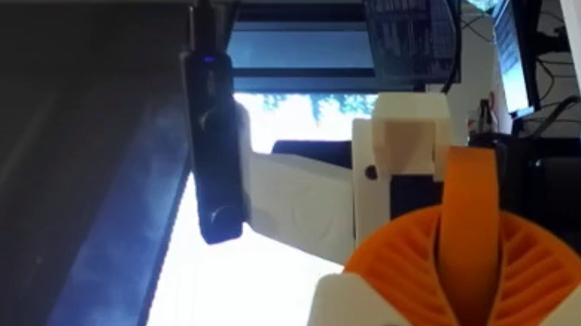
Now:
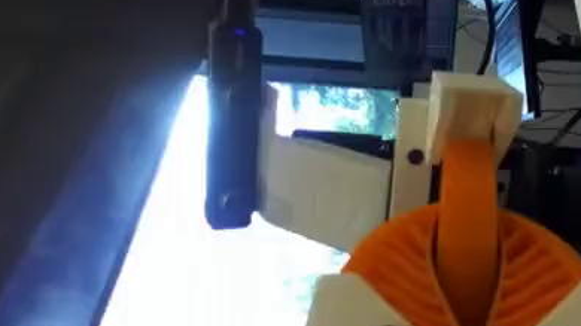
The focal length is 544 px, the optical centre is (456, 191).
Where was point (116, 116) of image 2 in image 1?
[143, 141]
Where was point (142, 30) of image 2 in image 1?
[161, 55]
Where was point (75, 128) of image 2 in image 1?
[105, 155]
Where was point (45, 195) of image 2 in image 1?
[82, 222]
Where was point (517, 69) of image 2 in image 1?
[516, 64]
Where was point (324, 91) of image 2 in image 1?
[342, 99]
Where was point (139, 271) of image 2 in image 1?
[175, 288]
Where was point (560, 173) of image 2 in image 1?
[542, 165]
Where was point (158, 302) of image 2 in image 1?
[195, 317]
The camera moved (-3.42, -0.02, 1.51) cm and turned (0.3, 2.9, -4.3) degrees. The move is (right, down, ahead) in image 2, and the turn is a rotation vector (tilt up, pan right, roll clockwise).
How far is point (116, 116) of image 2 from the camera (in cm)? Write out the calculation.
Match in image 1: (143, 141)
Lens distortion: small
Without the rotation = (143, 141) rotated by (-0.3, -2.9, 4.3) degrees = (110, 117)
Shift in x = 110 - 116 = -6 px, too small to triangulate
Estimated depth ≈ 235.2 cm
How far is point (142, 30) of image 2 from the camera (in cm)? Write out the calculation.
Match in image 1: (161, 55)
Lens distortion: small
Without the rotation = (161, 55) rotated by (-0.3, -2.9, 4.3) degrees = (136, 31)
Shift in x = 136 - 142 = -6 px, too small to triangulate
Estimated depth ≈ 257.0 cm
